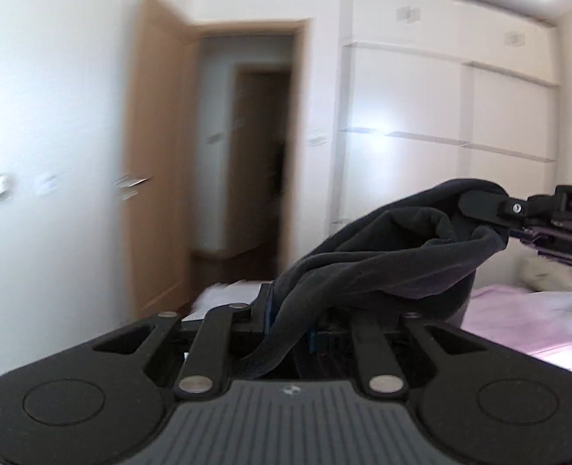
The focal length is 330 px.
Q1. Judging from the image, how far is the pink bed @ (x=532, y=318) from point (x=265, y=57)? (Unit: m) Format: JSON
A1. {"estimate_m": 2.54}

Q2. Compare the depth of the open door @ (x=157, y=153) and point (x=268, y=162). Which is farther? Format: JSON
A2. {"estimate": "point (x=268, y=162)"}

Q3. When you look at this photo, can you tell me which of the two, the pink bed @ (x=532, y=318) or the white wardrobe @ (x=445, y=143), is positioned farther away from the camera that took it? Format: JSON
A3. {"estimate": "white wardrobe"}

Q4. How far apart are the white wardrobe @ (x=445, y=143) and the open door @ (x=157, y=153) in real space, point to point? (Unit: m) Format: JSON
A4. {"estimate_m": 1.97}

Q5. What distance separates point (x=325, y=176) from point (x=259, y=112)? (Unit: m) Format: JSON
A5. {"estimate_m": 1.12}

